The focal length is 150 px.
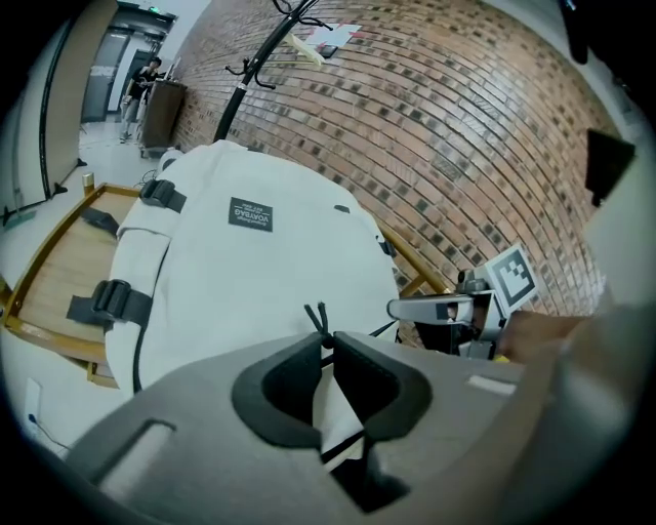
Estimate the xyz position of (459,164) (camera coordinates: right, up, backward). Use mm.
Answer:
(515, 370, -436)

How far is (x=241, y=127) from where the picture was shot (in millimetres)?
789

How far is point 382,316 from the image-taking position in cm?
18.5

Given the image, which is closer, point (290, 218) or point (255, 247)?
point (255, 247)

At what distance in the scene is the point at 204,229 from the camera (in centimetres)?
10.8

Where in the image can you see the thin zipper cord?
[320,314]

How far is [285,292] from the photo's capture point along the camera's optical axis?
12.7 centimetres

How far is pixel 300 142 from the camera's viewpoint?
2.204 feet

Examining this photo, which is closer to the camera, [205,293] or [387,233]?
[205,293]

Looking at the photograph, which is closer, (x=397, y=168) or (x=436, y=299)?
(x=436, y=299)

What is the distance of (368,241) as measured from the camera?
239 millimetres

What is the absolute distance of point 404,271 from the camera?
0.66 metres

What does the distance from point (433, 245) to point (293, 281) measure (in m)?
0.65

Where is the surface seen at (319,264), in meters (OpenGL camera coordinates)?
(-0.009, -0.005, -0.162)

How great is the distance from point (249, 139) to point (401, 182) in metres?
0.95

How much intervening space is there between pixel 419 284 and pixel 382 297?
191mm

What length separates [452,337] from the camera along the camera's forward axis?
0.16 m

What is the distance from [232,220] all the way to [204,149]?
164 mm
